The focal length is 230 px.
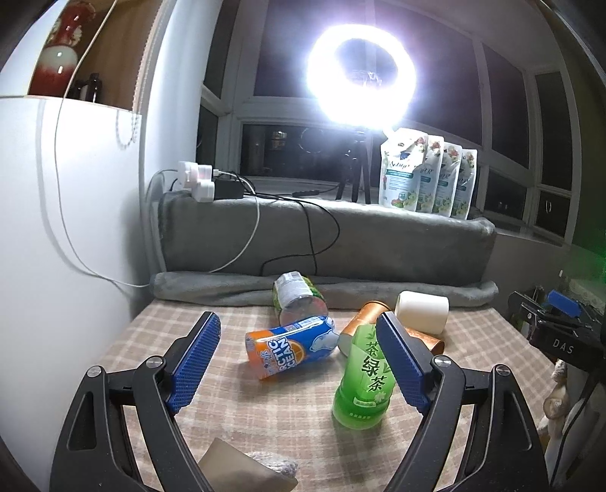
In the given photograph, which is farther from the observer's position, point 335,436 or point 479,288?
point 479,288

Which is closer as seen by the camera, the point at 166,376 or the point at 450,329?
the point at 166,376

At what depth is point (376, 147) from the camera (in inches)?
43.77

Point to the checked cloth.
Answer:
(295, 420)

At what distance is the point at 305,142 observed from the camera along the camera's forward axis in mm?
1126

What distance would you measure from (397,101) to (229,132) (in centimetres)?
84.2

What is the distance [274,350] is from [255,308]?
0.180 meters

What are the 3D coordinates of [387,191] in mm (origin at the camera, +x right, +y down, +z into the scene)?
(231, -160, 571)

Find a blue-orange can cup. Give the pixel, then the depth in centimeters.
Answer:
(292,350), 27.8 centimeters

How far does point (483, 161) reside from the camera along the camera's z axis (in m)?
1.101

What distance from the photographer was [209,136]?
37.39 inches

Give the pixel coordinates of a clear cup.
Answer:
(299, 299)

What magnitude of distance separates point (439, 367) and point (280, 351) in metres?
0.231

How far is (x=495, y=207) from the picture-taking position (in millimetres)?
1215

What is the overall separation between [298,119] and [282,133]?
0.113m

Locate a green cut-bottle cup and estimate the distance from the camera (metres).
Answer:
(364, 382), 0.185 metres

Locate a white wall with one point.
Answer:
(76, 227)

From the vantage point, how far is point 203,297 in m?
0.424

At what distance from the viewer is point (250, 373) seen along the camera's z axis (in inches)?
11.29

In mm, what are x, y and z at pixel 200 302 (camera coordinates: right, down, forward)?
(-196, 100, 424)

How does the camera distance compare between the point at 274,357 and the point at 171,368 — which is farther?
the point at 274,357

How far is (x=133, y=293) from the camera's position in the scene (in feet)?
1.352
